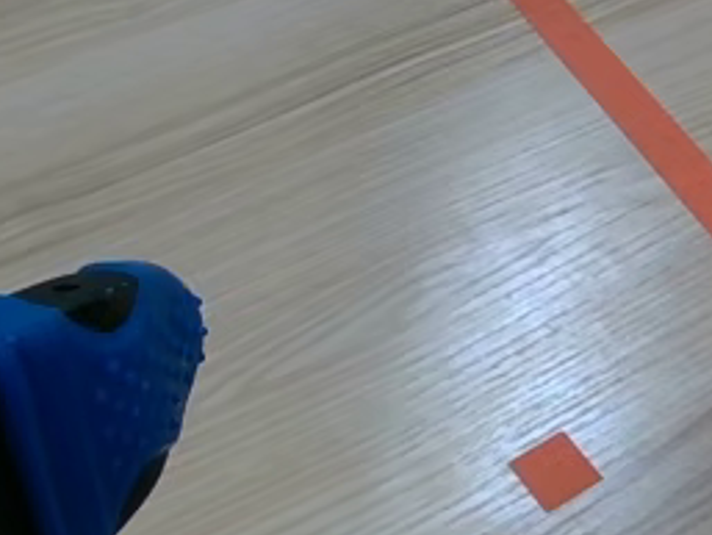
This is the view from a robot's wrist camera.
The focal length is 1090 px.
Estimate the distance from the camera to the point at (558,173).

386 millimeters

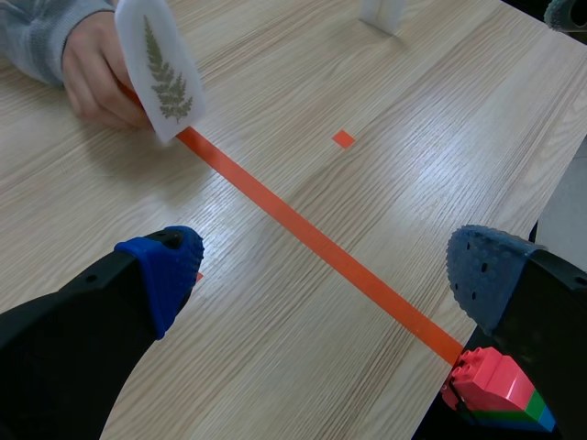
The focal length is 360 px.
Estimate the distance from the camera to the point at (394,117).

414 millimeters

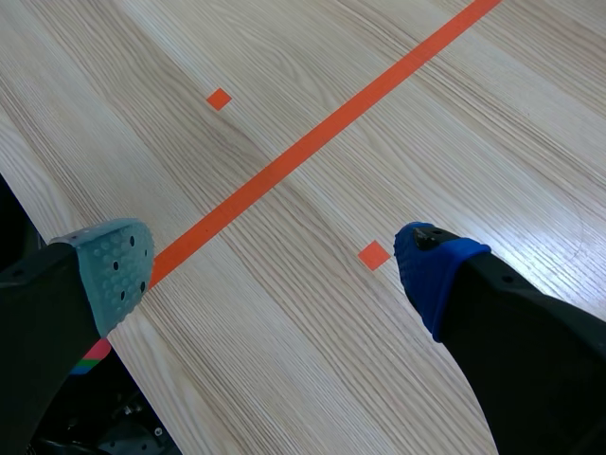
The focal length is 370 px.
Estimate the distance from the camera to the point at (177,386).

287 millimeters

